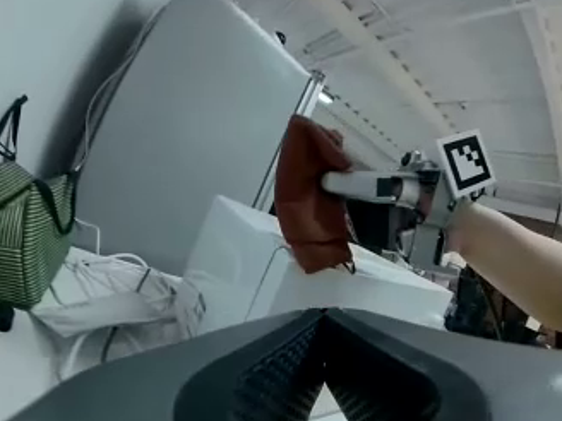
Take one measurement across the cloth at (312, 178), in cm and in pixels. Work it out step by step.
True size ~ 15.7 cm
Edges: (311, 273), (314, 122)
Apparent size = sqrt((314 - 311)**2 + (273 - 122)**2) = 151 px
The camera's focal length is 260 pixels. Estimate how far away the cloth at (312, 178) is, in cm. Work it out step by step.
Depth = focal length * true size / apparent size = 260 * 15.7 / 151 = 27.0 cm
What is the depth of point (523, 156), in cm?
315.5
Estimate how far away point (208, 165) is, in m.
0.69
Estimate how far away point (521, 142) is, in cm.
293.1
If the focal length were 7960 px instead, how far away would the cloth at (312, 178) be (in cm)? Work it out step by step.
Depth = focal length * true size / apparent size = 7960 * 15.7 / 151 = 827.6 cm
